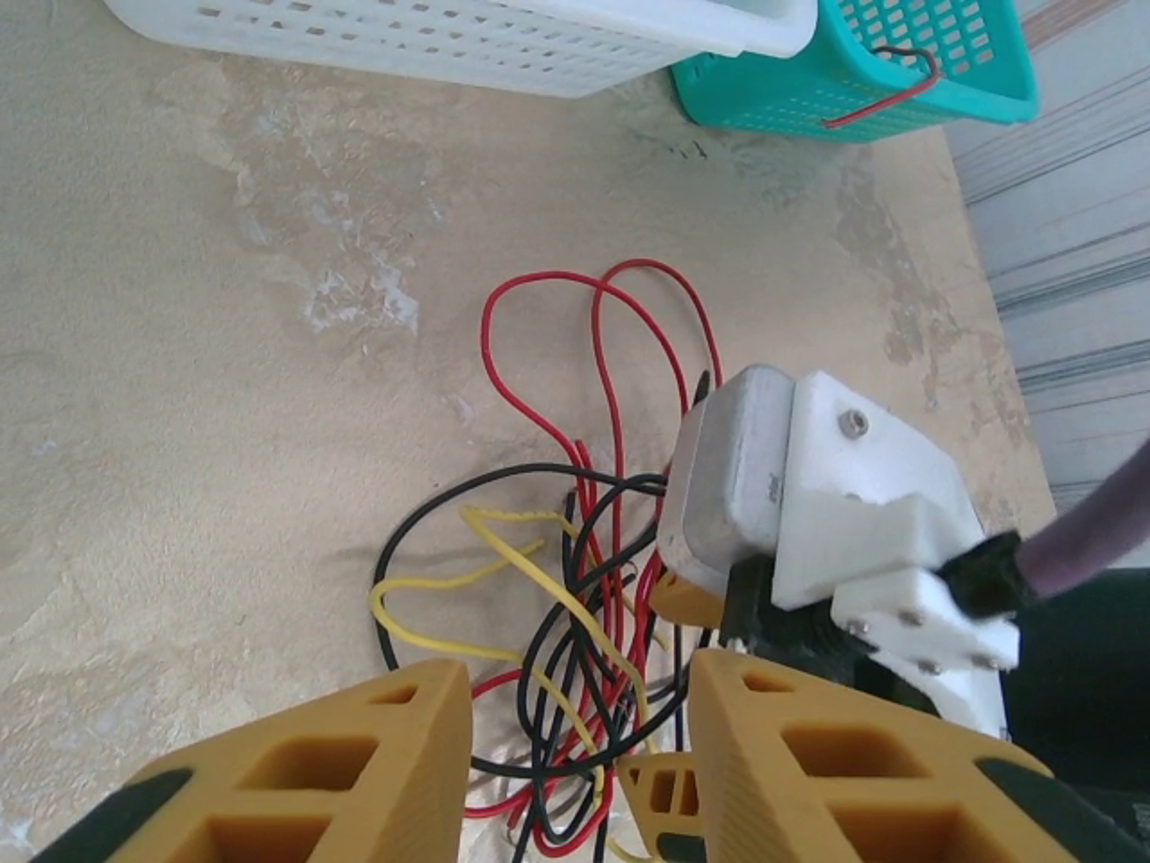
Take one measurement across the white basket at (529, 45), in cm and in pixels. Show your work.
Physical span ≈ 21.0 cm
Edges: (198, 48), (802, 48)
Span in pixels = 802 - 198 = 604 px
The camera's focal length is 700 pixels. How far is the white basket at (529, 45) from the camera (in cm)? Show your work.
Distance = focal length · physical span / span in pixels = 700 · 21.0 / 604 = 24.3 cm
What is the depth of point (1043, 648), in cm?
14.2
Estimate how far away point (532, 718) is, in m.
0.253
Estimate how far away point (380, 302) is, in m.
0.250
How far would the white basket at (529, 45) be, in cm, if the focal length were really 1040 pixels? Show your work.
Distance = focal length · physical span / span in pixels = 1040 · 21.0 / 604 = 36.2 cm
